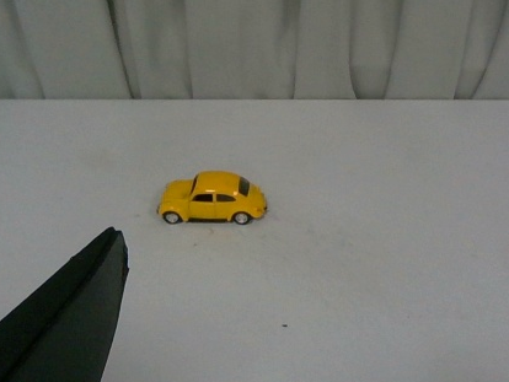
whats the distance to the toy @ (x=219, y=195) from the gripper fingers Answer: approximately 14.3 in
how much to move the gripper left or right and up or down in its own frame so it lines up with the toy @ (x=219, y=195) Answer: left by 1.9 in / down by 8.7 in
